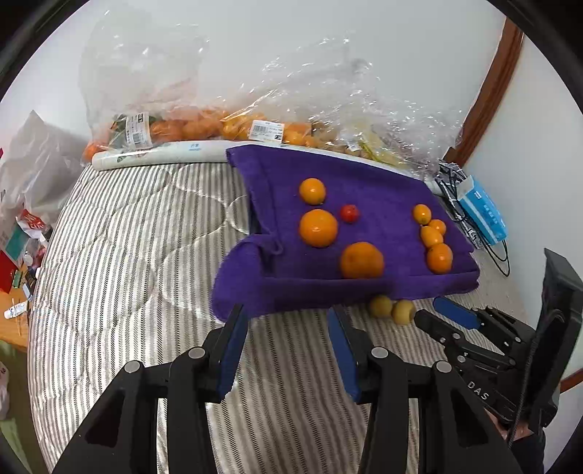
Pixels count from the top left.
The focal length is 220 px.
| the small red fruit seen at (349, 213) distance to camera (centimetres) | 26.4 |
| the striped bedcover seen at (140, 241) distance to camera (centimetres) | 19.9 |
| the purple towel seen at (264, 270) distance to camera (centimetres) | 18.0 |
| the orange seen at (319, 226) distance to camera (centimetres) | 22.0 |
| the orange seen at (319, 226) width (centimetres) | 4.0 |
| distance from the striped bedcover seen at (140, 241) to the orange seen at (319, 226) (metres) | 0.187 |
